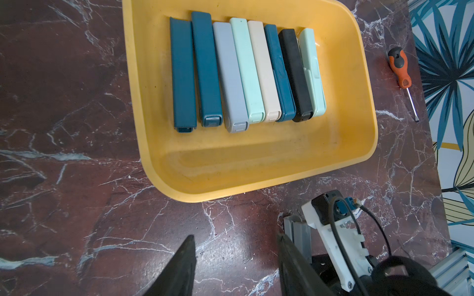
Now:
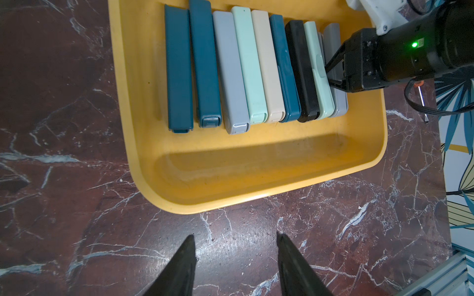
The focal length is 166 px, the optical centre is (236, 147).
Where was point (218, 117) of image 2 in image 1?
[220, 116]
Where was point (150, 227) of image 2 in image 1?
[157, 221]
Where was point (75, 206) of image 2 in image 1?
[87, 201]
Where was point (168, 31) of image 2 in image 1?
[173, 40]
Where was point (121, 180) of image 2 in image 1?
[129, 176]
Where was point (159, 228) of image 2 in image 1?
[165, 222]
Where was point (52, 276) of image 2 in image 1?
[64, 268]
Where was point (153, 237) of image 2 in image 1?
[159, 231]
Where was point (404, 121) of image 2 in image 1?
[395, 121]
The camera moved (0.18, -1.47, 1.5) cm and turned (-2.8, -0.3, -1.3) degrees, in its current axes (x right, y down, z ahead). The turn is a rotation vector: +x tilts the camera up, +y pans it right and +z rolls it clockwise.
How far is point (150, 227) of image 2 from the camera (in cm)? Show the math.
Same point in image 1: (157, 221)
Lens distortion: small, but non-square pixels can throw off triangulation
Depth by eye ~ 20.2 cm
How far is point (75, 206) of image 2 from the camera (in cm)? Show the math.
Same point in image 1: (87, 201)
Lens distortion: small
Without the rotation = (87, 201) rotated by (2.8, 0.3, 1.3) degrees = (90, 189)
Shift in y = 189 - 206 = -17 px
Pixels from centre = 189 - 147 = 42 px
Depth = (focal length * move down - pixels from centre * move ahead) / shift = (166 * (-1.47) - 42 * 1.5) / (-17) = (-244.02 - 63) / (-17) = -307.02 / (-17) = 18.1 cm
